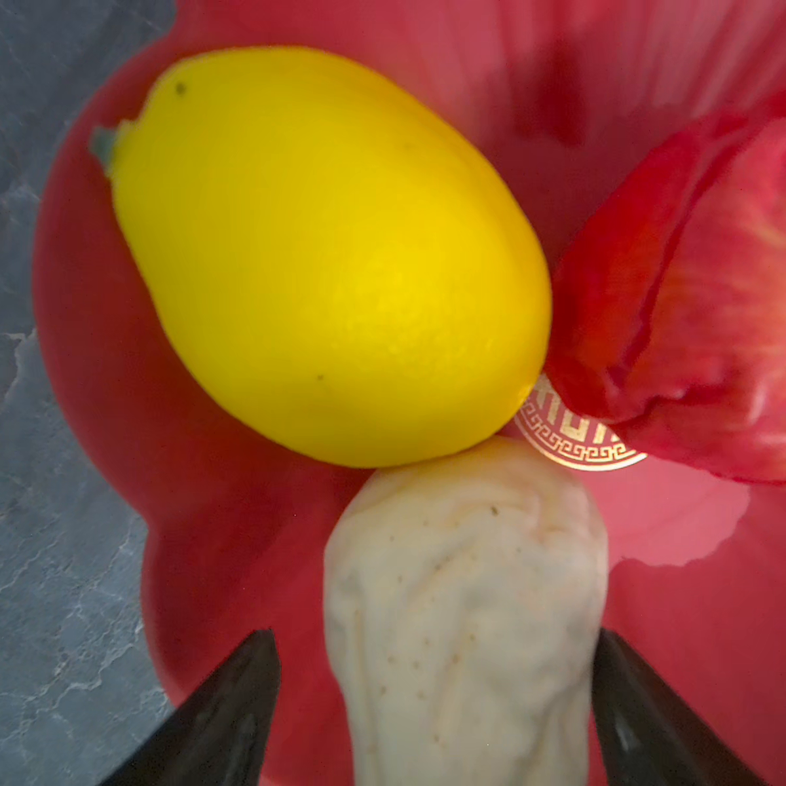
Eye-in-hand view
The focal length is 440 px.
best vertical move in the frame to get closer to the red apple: up
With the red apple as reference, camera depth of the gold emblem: farther.
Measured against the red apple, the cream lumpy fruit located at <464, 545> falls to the left in the image.
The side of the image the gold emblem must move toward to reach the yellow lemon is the left.
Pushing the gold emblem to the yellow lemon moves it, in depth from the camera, closer
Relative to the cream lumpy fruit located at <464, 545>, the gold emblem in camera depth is farther.
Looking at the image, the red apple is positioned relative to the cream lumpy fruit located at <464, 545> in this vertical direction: up.
